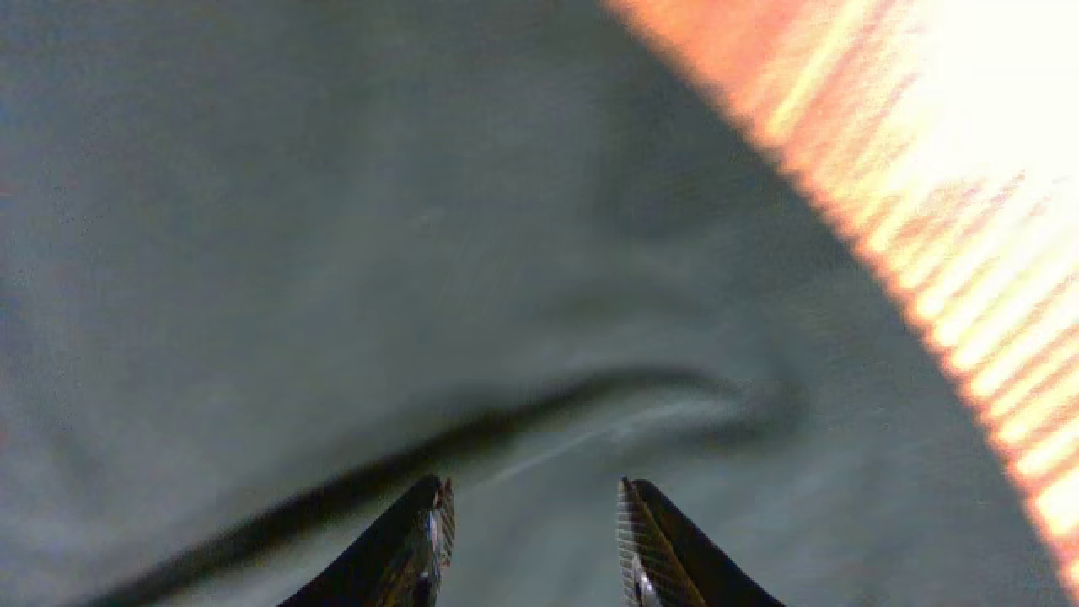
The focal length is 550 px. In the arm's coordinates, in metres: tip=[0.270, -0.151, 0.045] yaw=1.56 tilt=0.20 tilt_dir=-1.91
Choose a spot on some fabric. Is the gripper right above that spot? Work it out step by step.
Fabric: pixel (424, 253)
Spot straight below the gripper: (574, 358)
Error right in the image: about -0.040 m
Error up in the image: about 0.027 m
Image right, in the arm's axes = (cos(yaw), sin(yaw)) = (cos(1.56), sin(1.56)) = (0.011, 1.000)
Image up, in the arm's axes = (-sin(yaw), cos(yaw)) = (-1.000, 0.011)
Move = error right * image right + error up * image up = -0.040 * (0.011, 1.000) + 0.027 * (-1.000, 0.011) = (-0.027, -0.040) m
Goal = tip + move = (0.270, -0.151) + (-0.027, -0.040) = (0.243, -0.191) m
Distance to move = sqrt((-0.027)^2 + (-0.040)^2) = 0.048 m
Lined up (within 0.02 m)? 0.048 >= 0.02, so no
